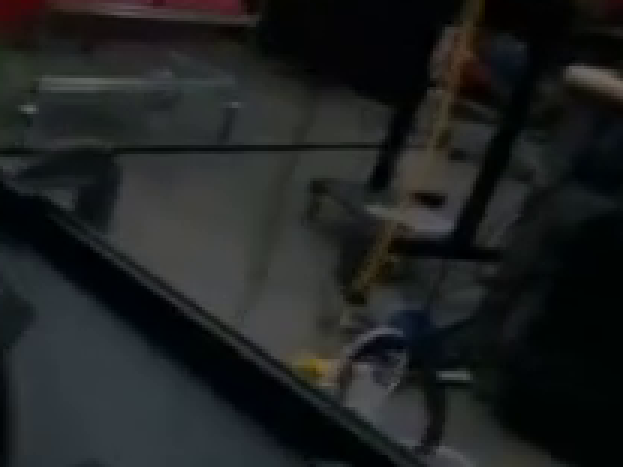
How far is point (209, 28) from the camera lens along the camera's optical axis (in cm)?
392.0

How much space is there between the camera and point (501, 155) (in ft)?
10.783

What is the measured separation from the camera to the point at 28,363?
0.454m

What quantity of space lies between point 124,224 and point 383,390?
957 millimetres

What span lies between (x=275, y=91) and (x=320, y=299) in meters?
1.570

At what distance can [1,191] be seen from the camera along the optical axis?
1.983 feet

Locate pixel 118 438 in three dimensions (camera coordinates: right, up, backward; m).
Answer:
(-0.086, -0.091, -0.425)

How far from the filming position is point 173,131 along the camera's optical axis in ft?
12.538

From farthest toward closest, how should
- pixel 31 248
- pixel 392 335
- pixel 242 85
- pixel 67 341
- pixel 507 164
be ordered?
pixel 242 85, pixel 507 164, pixel 392 335, pixel 31 248, pixel 67 341

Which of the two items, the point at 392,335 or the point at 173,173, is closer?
the point at 392,335

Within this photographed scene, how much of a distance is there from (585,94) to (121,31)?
1.705m

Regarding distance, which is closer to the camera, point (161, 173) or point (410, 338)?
point (410, 338)

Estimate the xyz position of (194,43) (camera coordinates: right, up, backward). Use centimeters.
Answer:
(-47.7, 74.4, -393.0)

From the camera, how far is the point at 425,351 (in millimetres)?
2549

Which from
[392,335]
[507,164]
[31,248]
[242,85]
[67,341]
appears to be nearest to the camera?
[67,341]

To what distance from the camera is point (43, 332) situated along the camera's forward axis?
489 millimetres

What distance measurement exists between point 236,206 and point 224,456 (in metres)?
2.935

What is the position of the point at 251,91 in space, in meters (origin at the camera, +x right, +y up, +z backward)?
(-0.265, 0.575, -4.119)

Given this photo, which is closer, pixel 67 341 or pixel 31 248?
pixel 67 341

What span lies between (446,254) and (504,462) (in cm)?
92.9

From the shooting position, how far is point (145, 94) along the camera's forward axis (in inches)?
145.57

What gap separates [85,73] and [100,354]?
3.192 meters

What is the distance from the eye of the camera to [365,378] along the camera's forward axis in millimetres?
2380
